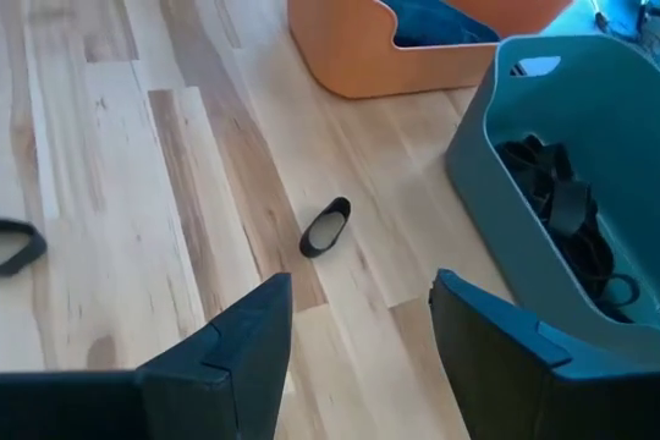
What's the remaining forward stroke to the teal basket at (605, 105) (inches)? Approx. 12 inches.
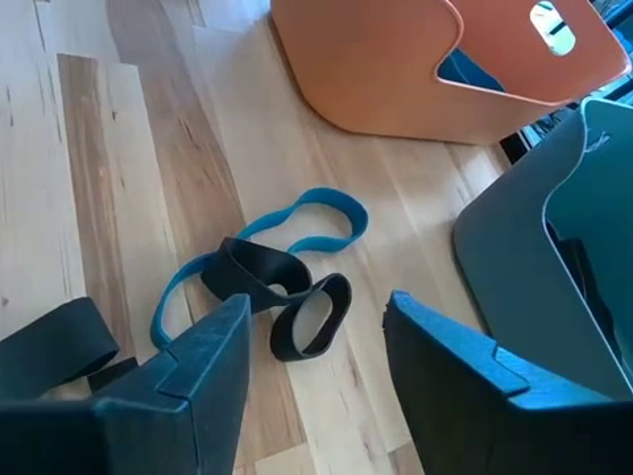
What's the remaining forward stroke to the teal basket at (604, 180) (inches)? Approx. 10 inches.
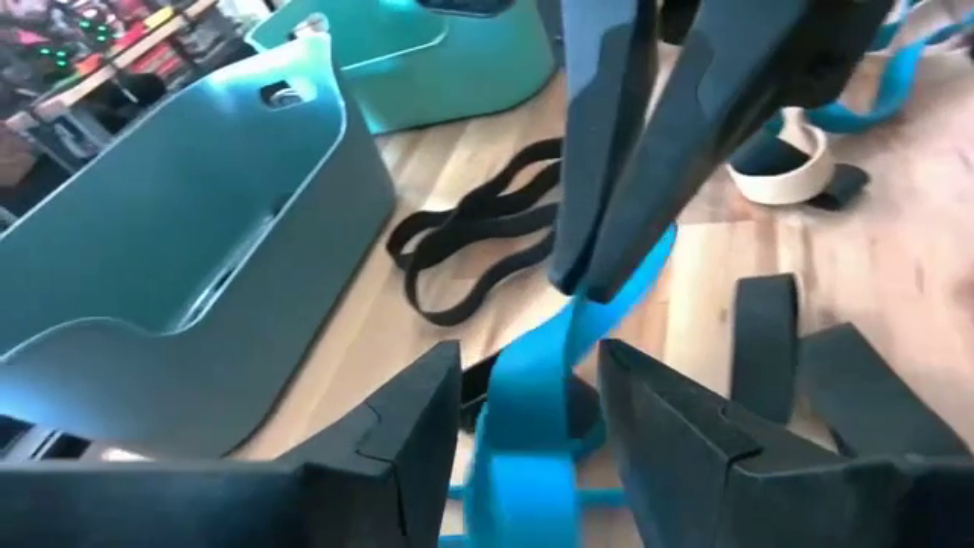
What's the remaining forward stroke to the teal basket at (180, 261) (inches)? Approx. 11 inches.
